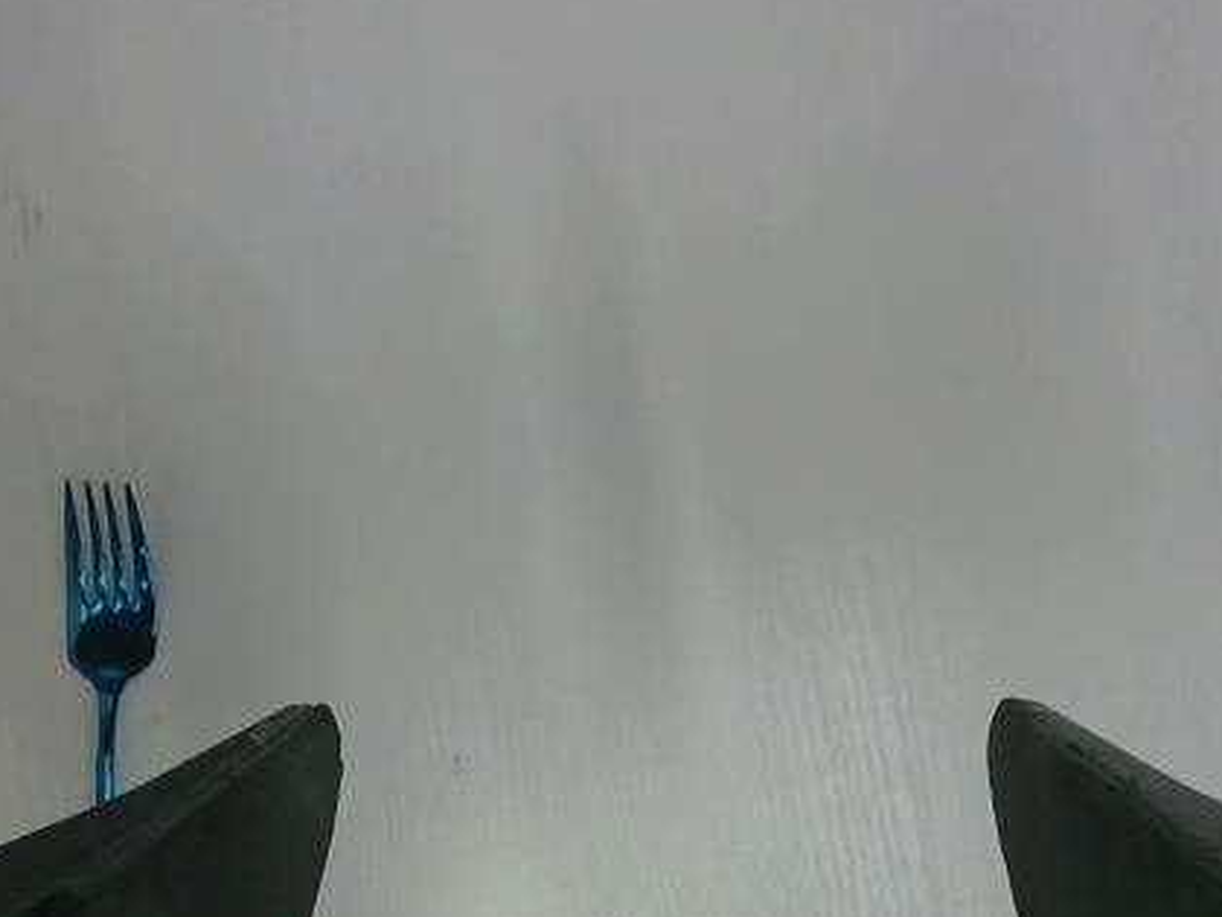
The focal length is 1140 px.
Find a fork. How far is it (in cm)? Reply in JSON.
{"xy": [109, 592], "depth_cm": 32.1}
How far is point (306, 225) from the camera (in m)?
0.34
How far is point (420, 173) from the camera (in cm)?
34.5
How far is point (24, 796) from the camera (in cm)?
31.6
